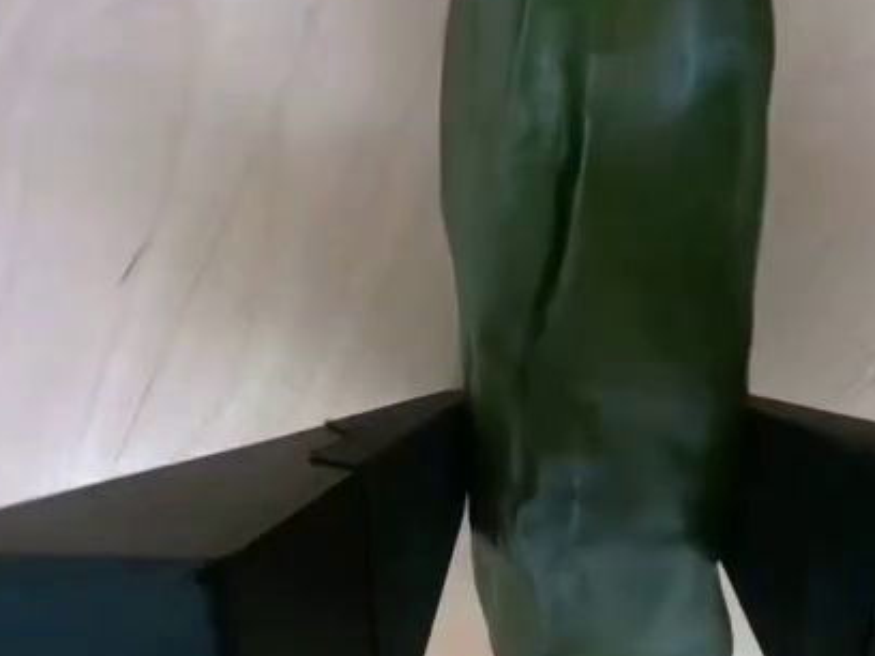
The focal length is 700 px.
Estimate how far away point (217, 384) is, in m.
0.089
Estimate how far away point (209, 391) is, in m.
0.090
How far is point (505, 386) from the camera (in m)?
0.080
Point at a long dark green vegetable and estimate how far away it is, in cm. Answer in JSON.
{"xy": [607, 76], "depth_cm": 6.7}
